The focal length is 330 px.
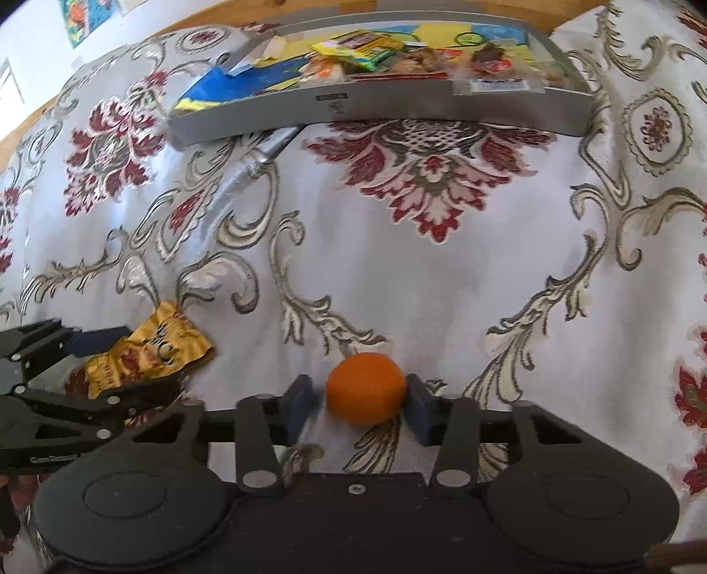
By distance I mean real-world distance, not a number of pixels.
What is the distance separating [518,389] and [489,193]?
10.5 cm

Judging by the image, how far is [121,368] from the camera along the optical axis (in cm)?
17.6

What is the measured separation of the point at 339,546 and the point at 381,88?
23.3cm

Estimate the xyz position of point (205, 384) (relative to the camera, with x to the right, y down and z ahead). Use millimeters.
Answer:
(-91, 48, 180)

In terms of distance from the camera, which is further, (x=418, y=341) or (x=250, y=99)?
(x=250, y=99)

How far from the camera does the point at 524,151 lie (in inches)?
6.74

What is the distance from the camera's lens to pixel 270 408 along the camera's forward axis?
0.096 metres

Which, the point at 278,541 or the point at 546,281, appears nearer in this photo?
the point at 278,541

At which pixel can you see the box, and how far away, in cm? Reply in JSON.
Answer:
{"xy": [397, 110], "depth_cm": 20.0}

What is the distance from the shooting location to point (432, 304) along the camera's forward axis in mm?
168

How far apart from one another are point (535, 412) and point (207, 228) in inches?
8.51

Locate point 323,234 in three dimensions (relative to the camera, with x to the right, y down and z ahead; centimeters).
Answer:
(-2.0, -4.1, 19.0)

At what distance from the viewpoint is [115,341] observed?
186mm

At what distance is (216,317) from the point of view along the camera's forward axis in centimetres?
19.6

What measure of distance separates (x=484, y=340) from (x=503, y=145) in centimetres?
12.1

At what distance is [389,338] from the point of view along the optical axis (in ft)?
0.560

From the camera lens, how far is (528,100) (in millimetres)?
164

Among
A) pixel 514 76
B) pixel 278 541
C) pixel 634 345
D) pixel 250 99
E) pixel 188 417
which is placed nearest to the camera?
pixel 278 541

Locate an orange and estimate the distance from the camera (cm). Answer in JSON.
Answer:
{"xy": [366, 389], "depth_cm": 12.2}
